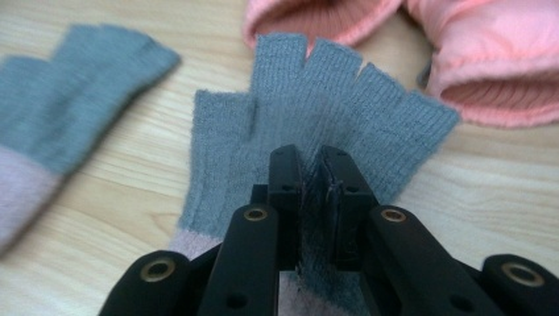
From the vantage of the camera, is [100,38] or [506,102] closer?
[506,102]

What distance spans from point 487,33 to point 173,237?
166 millimetres

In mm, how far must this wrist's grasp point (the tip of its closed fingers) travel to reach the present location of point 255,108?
32

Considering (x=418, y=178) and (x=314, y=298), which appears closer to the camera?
(x=314, y=298)

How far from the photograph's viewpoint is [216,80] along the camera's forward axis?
181mm

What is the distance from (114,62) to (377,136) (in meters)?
0.171

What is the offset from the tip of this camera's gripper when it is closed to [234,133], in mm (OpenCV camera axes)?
(-27, -16, 1)

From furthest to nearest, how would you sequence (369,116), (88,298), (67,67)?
(67,67) → (88,298) → (369,116)

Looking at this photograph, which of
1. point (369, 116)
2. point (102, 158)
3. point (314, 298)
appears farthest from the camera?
point (102, 158)

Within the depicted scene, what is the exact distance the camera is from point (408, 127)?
10.1 centimetres

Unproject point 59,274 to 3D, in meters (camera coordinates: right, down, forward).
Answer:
(-0.104, 0.056, 0.136)

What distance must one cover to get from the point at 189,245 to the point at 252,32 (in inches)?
4.64

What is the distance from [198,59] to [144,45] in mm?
36

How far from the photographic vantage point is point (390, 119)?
0.338 ft

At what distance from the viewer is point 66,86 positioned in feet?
0.574

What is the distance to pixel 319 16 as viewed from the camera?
165 millimetres

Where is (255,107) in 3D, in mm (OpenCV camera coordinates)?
(-9, -20, 114)

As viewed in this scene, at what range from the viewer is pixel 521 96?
13.9 centimetres

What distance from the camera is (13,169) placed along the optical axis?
0.147 metres

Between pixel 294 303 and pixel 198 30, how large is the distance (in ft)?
0.620

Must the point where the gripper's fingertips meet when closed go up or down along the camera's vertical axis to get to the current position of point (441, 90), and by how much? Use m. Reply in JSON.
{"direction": "up", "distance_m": 0.038}

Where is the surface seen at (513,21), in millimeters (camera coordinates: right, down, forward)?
(97, -56, 118)

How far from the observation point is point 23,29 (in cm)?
21.9

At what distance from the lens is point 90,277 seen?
0.134m

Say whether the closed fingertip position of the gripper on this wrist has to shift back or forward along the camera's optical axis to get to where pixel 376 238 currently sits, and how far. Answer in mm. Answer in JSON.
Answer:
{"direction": "back", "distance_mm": 52}

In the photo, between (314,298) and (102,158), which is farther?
(102,158)

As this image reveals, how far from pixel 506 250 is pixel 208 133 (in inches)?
5.44
